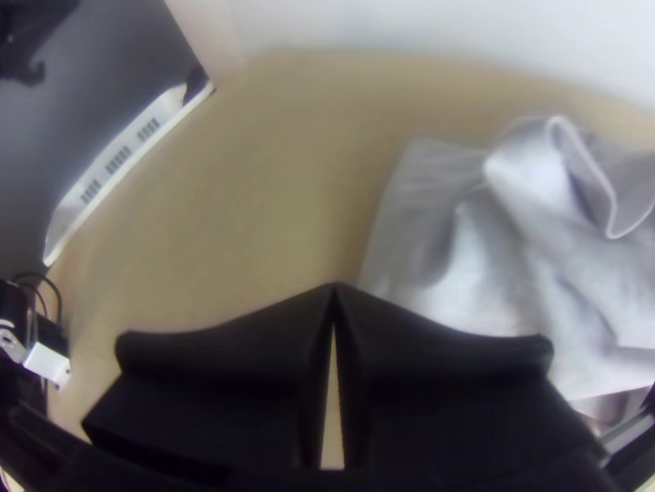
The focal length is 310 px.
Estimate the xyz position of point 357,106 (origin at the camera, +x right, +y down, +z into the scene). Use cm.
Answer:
(3.7, -17.2, 35.8)

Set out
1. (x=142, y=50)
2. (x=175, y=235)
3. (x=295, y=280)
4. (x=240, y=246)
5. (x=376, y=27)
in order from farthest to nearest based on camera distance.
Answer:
1. (x=142, y=50)
2. (x=376, y=27)
3. (x=175, y=235)
4. (x=240, y=246)
5. (x=295, y=280)

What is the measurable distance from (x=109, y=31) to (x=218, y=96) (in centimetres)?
78.0

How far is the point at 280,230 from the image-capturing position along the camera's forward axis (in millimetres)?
285

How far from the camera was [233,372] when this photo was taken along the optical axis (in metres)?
0.040

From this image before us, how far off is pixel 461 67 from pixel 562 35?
7.32 inches

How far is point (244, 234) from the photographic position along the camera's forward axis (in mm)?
299

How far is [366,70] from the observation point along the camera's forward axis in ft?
1.332

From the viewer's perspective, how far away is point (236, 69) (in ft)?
3.326

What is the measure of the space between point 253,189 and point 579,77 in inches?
19.93

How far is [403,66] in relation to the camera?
1.248 feet

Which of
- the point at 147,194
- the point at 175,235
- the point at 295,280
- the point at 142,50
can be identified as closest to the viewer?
the point at 295,280

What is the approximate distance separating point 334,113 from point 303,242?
0.191m

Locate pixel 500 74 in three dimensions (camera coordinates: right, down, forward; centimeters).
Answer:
(22.1, -21.1, 30.7)

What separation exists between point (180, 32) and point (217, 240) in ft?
4.407

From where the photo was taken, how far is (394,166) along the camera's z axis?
0.279 meters

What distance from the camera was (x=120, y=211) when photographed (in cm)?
43.7

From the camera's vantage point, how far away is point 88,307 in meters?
0.333

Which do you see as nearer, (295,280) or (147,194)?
(295,280)

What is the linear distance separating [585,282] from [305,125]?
34.5 cm

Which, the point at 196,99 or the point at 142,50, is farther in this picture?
the point at 142,50

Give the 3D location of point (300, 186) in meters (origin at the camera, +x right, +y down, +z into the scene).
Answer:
(-0.027, -0.060, 0.310)

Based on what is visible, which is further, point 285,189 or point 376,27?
point 376,27
